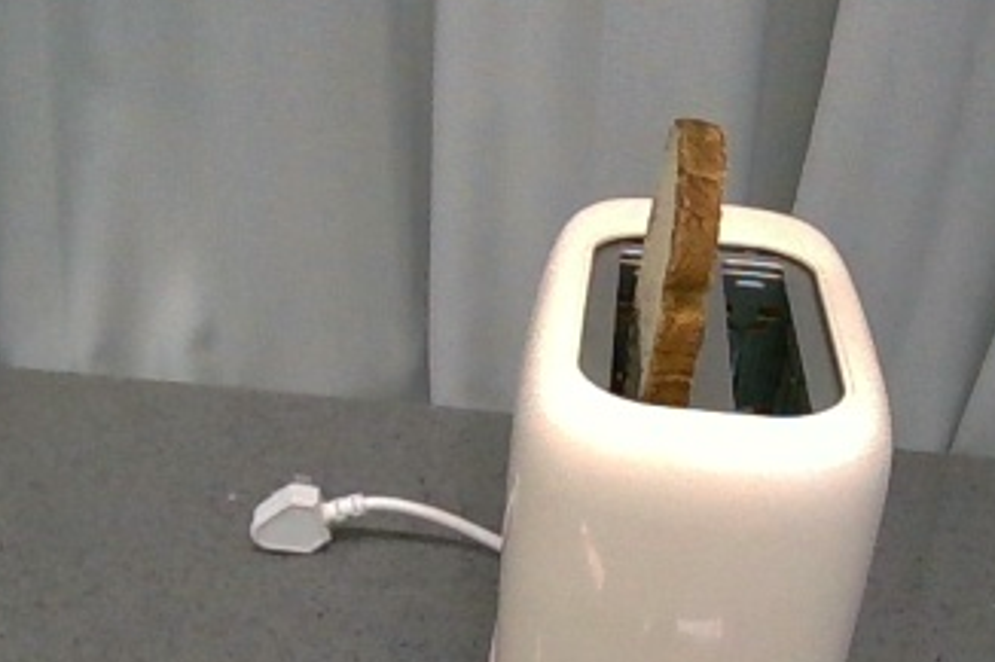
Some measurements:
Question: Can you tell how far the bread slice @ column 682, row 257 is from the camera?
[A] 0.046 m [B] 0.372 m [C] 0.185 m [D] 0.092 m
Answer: [B] 0.372 m

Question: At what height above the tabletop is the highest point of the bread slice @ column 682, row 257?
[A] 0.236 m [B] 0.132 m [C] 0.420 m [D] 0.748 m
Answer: [A] 0.236 m

